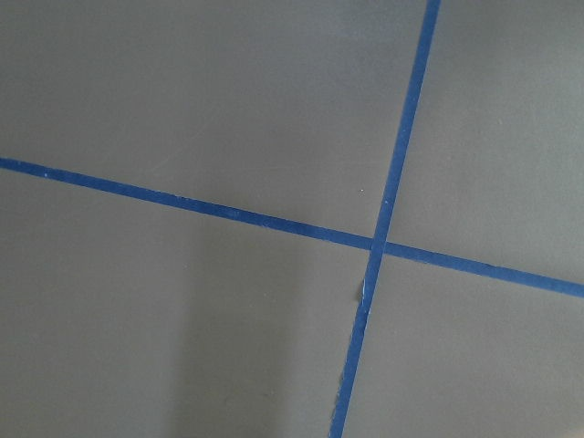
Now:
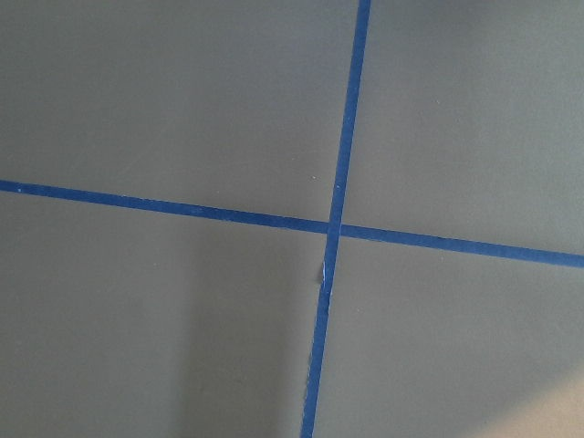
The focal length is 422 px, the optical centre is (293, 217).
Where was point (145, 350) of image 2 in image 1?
[169, 355]
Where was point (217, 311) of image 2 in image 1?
[248, 321]
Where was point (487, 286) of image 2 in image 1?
[533, 320]
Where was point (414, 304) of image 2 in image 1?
[455, 331]
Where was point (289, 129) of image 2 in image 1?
[340, 136]
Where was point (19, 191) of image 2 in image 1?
[46, 176]
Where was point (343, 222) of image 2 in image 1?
[388, 239]
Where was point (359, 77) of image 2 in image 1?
[418, 87]
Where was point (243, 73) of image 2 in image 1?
[295, 72]
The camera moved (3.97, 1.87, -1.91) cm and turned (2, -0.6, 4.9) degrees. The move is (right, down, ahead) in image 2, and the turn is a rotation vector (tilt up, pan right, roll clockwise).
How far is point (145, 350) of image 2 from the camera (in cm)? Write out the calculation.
In image 1: (169, 355)
Lens distortion: small
Corrected for the turn = (169, 355) rotated by (-2, 0.6, -4.9) degrees = (185, 381)
Disparity in x = 185 - 145 = 40 px
Pixels from centre = 185 - 293 = -108 px
Depth = (focal length * move right - pixels from centre * move ahead) / disparity = (422 * 3.97 - (-108) * (-1.91)) / 40 = (1675.34 - 206.28) / 40 = 1469.06 / 40 = 36.7 cm
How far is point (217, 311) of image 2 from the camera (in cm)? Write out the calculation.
In image 1: (248, 321)
Lens distortion: small
Corrected for the turn = (248, 321) rotated by (-2, 0.6, -4.9) degrees = (262, 340)
Disparity in x = 262 - 217 = 45 px
Pixels from centre = 262 - 293 = -31 px
Depth = (focal length * move right - pixels from centre * move ahead) / disparity = (422 * 3.97 - (-31) * (-1.91)) / 45 = (1675.34 - 59.21) / 45 = 1616.13 / 45 = 35.9 cm
